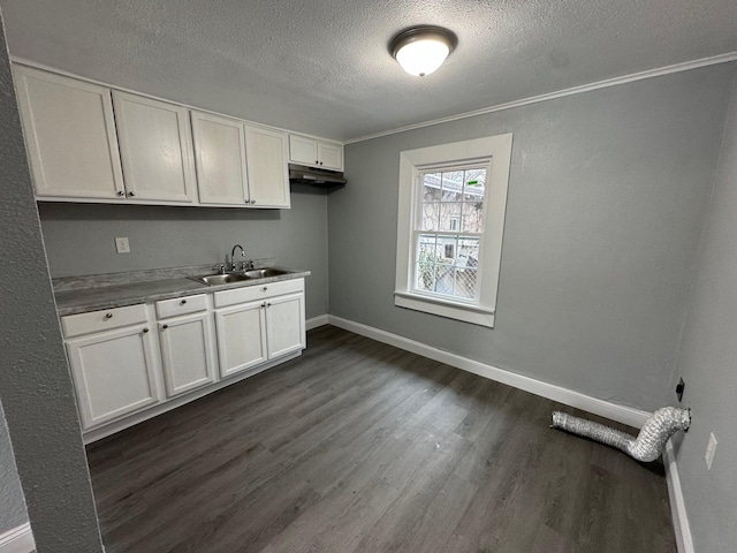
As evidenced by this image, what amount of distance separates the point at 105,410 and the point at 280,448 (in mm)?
1152

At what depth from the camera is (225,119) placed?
2551 mm

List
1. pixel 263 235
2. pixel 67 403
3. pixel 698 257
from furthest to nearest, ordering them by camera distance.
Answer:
pixel 263 235, pixel 698 257, pixel 67 403

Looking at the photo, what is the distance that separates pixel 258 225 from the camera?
10.7 ft

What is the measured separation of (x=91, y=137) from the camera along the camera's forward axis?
1954 millimetres

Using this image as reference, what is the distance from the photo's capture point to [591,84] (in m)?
2.00

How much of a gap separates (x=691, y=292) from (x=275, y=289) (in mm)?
2975

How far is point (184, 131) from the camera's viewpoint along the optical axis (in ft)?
7.70

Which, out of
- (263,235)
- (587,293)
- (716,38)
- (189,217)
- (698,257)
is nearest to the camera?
(716,38)

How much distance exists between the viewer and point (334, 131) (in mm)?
3150

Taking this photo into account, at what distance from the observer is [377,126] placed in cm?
297

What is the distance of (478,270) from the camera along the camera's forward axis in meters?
2.74

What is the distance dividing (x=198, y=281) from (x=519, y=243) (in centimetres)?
269

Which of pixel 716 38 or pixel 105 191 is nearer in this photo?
pixel 716 38

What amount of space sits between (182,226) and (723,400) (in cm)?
354

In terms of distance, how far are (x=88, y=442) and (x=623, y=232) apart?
374 centimetres

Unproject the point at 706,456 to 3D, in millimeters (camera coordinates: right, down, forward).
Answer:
(1419, 757, 1272)

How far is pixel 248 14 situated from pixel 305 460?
233 centimetres

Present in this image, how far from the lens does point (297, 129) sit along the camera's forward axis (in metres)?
3.03

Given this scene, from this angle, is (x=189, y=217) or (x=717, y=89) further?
(x=189, y=217)

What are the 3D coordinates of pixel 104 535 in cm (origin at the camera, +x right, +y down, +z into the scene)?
(-120, 117, 138)

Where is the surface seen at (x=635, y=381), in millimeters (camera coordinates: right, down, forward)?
(1830, 723, 2080)
